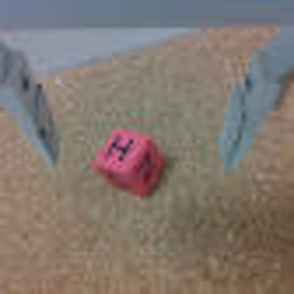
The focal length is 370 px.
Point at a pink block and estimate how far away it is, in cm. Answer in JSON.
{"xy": [127, 159], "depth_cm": 26.0}
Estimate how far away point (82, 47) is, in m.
0.42
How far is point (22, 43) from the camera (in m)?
0.45
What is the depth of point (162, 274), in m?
0.24
